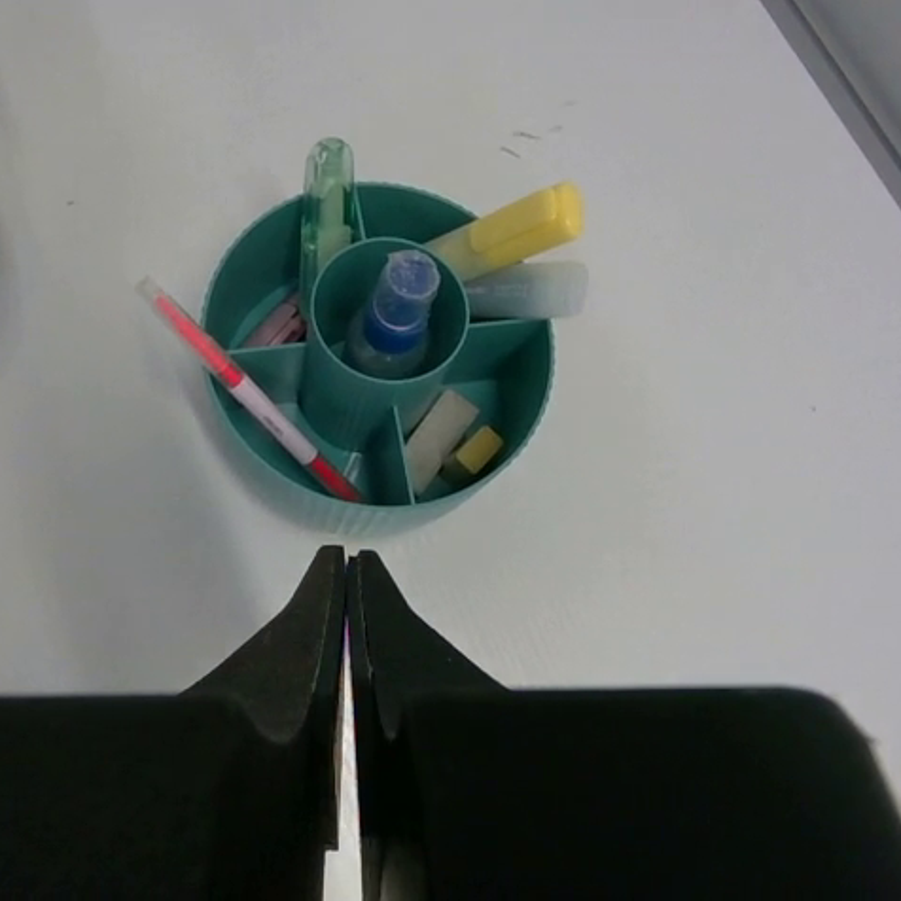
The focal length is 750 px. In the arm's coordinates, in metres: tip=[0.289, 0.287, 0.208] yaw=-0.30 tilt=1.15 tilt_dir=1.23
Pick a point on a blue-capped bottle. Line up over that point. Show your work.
Blue-capped bottle: pixel (390, 334)
Where the gripper would land: (307, 635)
Gap right in the picture ≈ 0.024 m
Gap up in the picture ≈ 0.098 m
Picture right, in the arm's axes = (cos(yaw), sin(yaw)) = (cos(-0.30), sin(-0.30)) = (0.955, -0.296)
Picture up, in the arm's axes = (-sin(yaw), cos(yaw)) = (0.296, 0.955)
Move = gap right * picture right + gap up * picture up = 0.024 * (0.955, -0.296) + 0.098 * (0.296, 0.955) = (0.052, 0.086) m
Target = tip + move = (0.289, 0.287) + (0.052, 0.086) = (0.341, 0.373) m
Length of the move = sqrt(0.052^2 + 0.086^2) = 0.100 m
Lined up before moving (within 0.02 m)? 0.100 >= 0.02, so no
